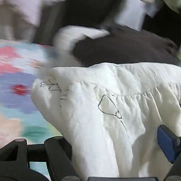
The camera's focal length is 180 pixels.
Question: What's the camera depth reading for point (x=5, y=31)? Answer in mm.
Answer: 756 millimetres

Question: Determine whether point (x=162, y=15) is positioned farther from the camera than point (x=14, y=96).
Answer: yes

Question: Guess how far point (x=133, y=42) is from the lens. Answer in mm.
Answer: 423 millimetres

